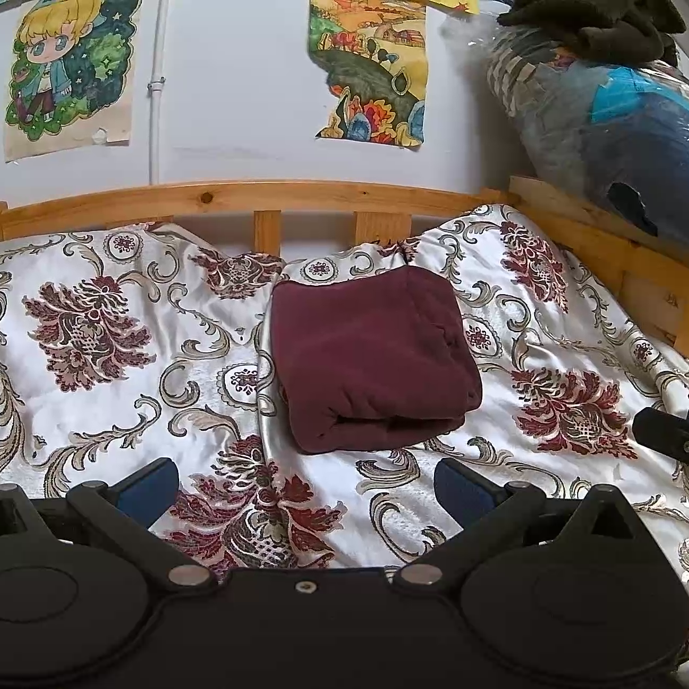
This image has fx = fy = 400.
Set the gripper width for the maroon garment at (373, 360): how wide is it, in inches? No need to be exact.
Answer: I'd put it at 8 in.
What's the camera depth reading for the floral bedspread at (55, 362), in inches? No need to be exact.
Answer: Estimated at 14 in.
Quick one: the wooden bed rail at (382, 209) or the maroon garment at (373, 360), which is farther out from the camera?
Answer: The wooden bed rail is further away.
